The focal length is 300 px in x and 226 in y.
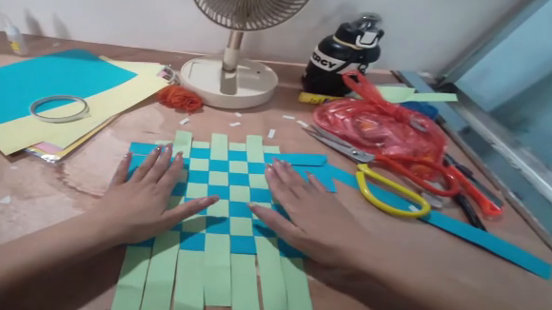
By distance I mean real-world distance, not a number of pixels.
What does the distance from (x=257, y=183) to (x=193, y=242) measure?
0.435ft

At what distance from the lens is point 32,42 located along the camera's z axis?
1.818 ft

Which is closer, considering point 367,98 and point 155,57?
point 367,98

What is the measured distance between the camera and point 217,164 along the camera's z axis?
0.425 m

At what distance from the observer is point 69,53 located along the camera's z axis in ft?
1.783

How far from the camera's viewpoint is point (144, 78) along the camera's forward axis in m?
0.500

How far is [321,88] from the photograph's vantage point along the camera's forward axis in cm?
60.3

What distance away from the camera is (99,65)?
0.516 m

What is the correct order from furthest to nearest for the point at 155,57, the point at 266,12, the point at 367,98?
the point at 155,57 > the point at 367,98 > the point at 266,12

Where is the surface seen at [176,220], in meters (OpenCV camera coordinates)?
(-0.108, 0.094, 0.314)

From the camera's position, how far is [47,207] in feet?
1.010

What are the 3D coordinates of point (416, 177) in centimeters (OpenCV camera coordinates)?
(19.1, 3.9, 49.2)

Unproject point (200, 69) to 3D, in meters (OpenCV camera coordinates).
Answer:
(-0.143, -0.215, 0.539)

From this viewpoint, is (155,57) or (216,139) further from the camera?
(155,57)

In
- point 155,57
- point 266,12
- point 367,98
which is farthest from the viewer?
point 155,57

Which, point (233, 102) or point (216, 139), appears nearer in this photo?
point (216, 139)

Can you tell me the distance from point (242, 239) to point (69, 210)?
0.683 ft

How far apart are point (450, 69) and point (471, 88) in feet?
0.959

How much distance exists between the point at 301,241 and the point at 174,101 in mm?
342

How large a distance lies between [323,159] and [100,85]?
415 mm

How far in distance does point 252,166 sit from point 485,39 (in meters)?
0.615

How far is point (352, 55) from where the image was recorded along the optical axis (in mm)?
541

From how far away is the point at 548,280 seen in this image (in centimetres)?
44.3
